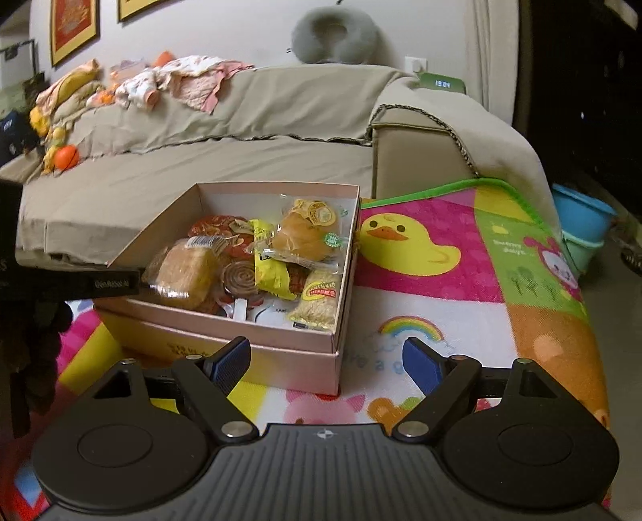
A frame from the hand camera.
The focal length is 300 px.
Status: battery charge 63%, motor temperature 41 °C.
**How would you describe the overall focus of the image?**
Generally sharp

**Let me check the distance from the play mat seen at (461, 280) to point (153, 162).**
103.4 cm

**Please give distance of the pink cardboard box seen at (280, 348) from the point seen at (304, 237).**
11.1 cm

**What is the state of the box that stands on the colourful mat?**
It is open at the top.

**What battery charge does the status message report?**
63%

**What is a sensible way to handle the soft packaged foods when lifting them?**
Grip them gently by the edges of their wrappers so that the contents are not crushed.

**How far is point (572, 314) from where the picture was taken?**
24.3 cm

